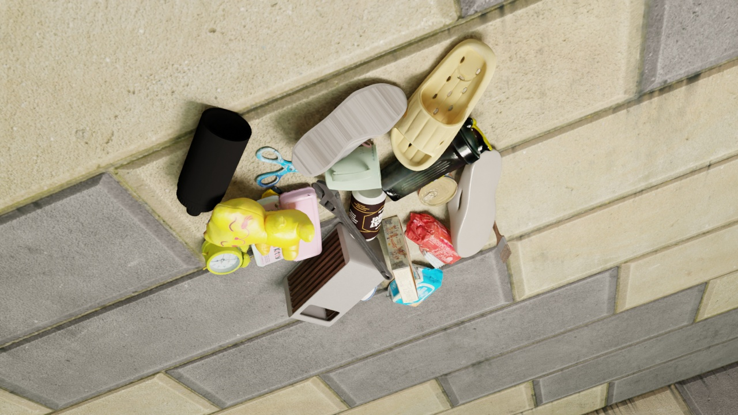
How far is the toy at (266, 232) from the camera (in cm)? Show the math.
Opposite edges: (210, 217), (313, 238)
Actual size across the view ≈ 19.9 cm
Size in pixels = √((313 − 210)² + (238 − 217)²) = 105 px
Focal length ≈ 530 px
Distance = focal length × actual size / size in pixels = 530 × 19.9 / 105 = 100.4 cm
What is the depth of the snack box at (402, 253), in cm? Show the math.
Opposite edges: (391, 216), (409, 303)
Actual size across the view ≈ 20.2 cm
Size in pixels = √((409 − 391)² + (303 − 216)²) = 89 px
Distance = focal length × actual size / size in pixels = 530 × 20.2 / 89 = 120.3 cm
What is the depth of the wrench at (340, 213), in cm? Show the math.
Opposite edges: (313, 183), (392, 276)
Actual size across the view ≈ 25.6 cm
Size in pixels = √((392 − 313)² + (276 − 183)²) = 122 px
Distance = focal length × actual size / size in pixels = 530 × 25.6 / 122 = 111.2 cm
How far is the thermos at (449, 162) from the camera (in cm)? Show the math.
Opposite edges: (381, 188), (483, 134)
Actual size across the view ≈ 22.7 cm
Size in pixels = √((483 − 381)² + (188 − 134)²) = 115 px
Distance = focal length × actual size / size in pixels = 530 × 22.7 / 115 = 104.6 cm
